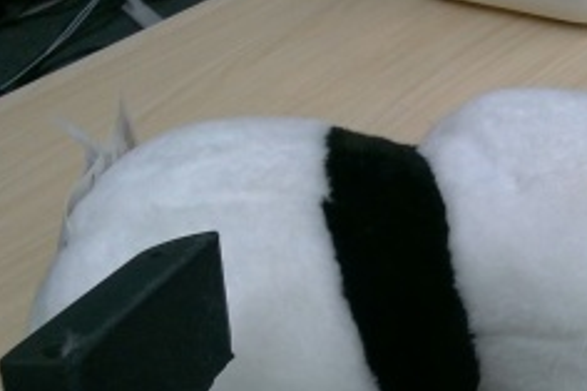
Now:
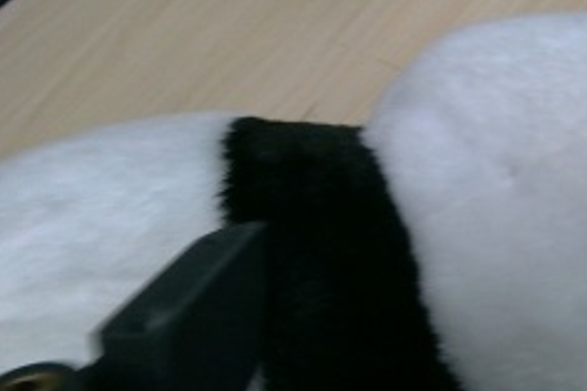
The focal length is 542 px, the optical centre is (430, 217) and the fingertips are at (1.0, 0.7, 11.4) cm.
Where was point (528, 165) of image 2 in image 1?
[528, 177]
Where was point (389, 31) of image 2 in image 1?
[441, 101]
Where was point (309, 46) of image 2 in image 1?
[376, 101]
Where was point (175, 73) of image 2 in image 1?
[264, 105]
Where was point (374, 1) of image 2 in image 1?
[432, 78]
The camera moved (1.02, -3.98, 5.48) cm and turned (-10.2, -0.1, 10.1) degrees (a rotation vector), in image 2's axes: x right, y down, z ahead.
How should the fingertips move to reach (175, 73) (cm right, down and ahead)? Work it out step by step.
In image 1: (264, 105)
Lens distortion: small
With the camera's turn undone = (264, 105) rotated by (10.2, 0.1, -10.1) degrees = (230, 33)
Parallax in x = 230 - 175 = 55 px
Pixels from centre = 230 - 430 = -200 px
Depth = (focal length * move right - pixels from centre * move ahead) / parallax = (542 * 1.02 - (-200) * 5.48) / 55 = (552.84 - (-1096)) / 55 = 1648.84 / 55 = 30.0 cm
Right of the camera = (x - centre x) * depth / focal length = (175 - 430) * 30.0 / 542 = -14.1 cm
Down from the camera = (y - centre y) * depth / focal length = (73 - 217) * 30.0 / 542 = -8.0 cm
From the fingertips = (right, down, depth) - fingertips = (-14.1, -8.0, 30.0) - (1.0, 0.7, 11.4) = (-15.1, -8.7, 18.6) cm
Between the fingers? no
